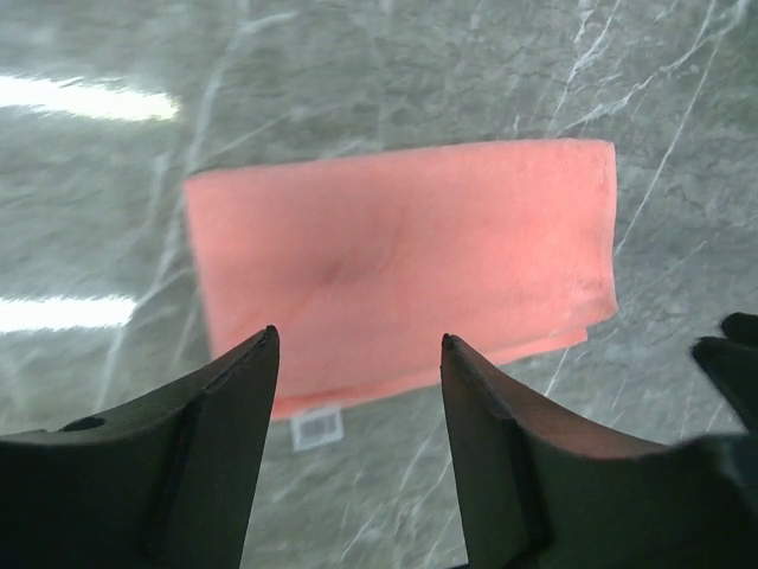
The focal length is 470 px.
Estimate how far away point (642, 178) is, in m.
0.333
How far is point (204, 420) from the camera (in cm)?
8.7
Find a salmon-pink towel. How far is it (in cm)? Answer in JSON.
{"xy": [367, 255], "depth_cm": 25.3}
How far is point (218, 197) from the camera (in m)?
0.230
